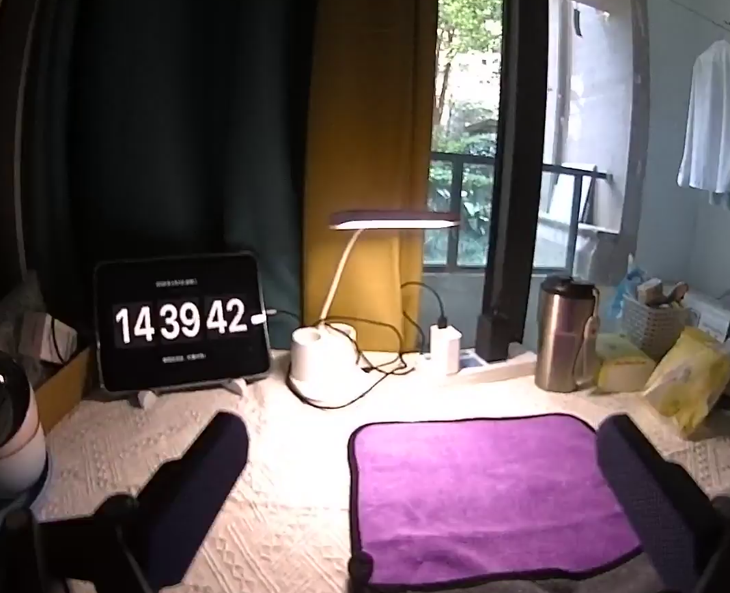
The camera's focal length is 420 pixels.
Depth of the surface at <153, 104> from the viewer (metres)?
0.511 m
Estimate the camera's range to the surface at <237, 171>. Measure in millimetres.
557 mm
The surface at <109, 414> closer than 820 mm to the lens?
yes
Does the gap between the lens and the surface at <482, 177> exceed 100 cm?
yes
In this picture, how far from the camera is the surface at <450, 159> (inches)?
81.8 in
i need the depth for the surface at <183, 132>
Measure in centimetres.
53.6 cm
